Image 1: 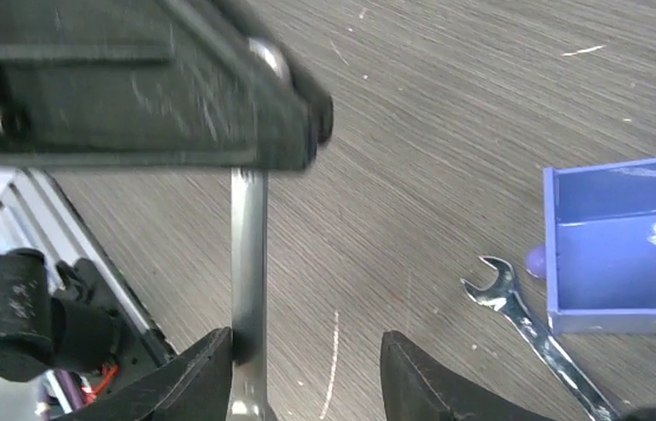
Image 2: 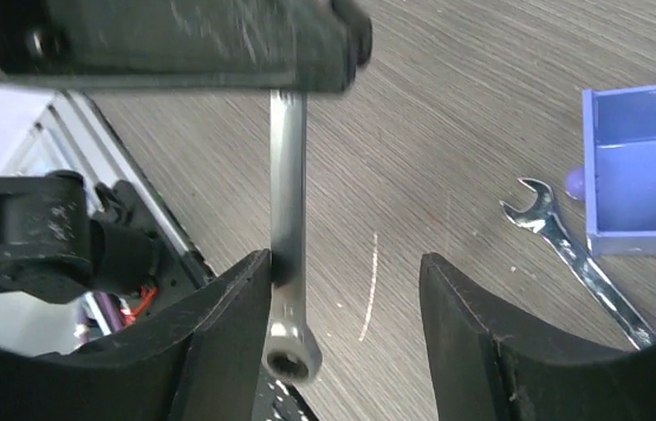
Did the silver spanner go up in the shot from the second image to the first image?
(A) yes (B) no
(B)
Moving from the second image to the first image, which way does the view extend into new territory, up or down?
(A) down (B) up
(B)
